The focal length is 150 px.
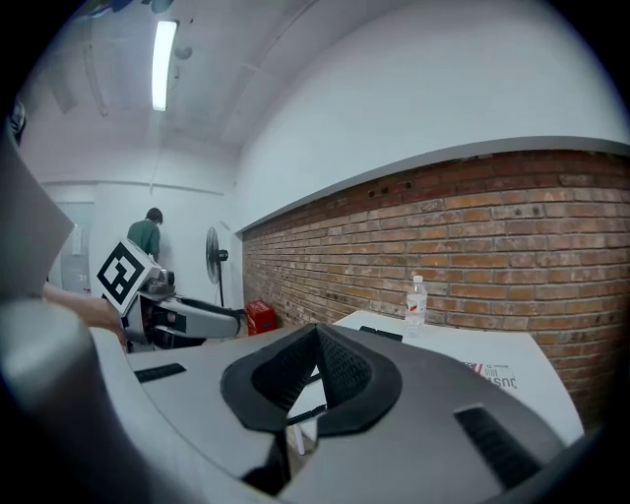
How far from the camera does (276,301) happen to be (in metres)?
1.486

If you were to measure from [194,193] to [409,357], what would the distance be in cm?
299.5

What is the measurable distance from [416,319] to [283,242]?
1.213 m

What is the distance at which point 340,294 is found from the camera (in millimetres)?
881

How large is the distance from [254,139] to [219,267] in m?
1.985

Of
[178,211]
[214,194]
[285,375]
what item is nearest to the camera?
[285,375]

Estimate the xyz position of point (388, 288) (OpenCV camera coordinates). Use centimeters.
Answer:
(35.2, 18.3, 66.6)

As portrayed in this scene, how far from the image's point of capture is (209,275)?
1.885 m

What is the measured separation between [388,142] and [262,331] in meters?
1.660

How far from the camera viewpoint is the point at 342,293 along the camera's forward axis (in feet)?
2.857

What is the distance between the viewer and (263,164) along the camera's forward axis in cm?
149.0

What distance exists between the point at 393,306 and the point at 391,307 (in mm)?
12

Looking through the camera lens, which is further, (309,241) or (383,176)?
(309,241)

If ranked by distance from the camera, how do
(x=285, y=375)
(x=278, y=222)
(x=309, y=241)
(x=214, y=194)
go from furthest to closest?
(x=214, y=194) > (x=278, y=222) > (x=309, y=241) > (x=285, y=375)

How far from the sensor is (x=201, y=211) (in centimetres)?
206.8

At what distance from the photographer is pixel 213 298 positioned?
83.97 inches

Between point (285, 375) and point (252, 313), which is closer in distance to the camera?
point (285, 375)

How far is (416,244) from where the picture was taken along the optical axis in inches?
22.73

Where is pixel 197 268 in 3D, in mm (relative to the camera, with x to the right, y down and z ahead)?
(-1893, 276, 2013)

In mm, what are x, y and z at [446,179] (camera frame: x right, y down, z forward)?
(553, -302, 471)

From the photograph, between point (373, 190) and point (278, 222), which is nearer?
point (373, 190)

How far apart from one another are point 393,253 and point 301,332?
2.231ft

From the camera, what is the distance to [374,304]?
28.08 inches
